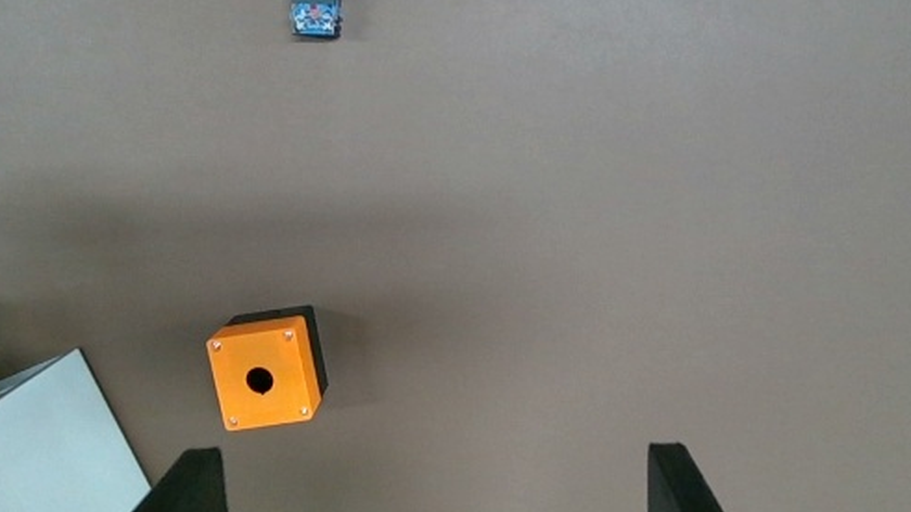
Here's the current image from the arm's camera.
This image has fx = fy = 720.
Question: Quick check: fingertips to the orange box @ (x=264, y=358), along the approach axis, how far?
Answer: 39.8 cm

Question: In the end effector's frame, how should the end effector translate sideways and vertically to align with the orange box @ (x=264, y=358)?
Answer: left 16.1 cm / down 11.7 cm

